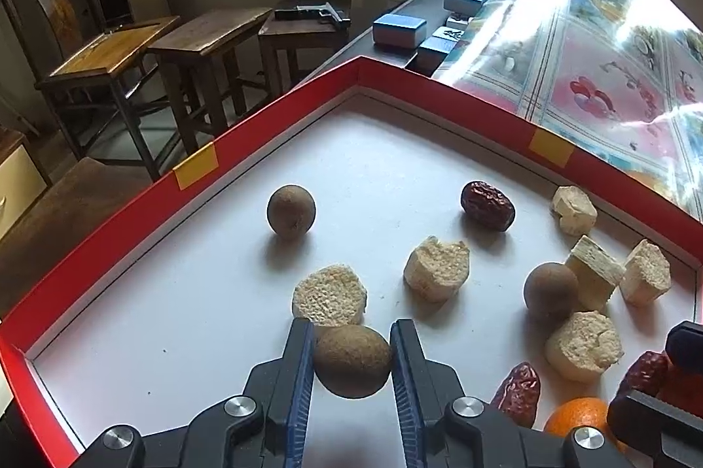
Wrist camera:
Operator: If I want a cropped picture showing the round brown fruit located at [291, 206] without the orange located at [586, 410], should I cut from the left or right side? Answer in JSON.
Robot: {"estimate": "right"}
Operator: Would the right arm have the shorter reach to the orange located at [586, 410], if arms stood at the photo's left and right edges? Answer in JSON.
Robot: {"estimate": "yes"}
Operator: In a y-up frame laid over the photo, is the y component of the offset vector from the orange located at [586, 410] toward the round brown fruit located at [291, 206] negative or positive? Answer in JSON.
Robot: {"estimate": "positive"}
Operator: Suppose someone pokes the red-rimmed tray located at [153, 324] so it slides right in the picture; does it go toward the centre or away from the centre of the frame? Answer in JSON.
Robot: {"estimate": "toward the centre"}
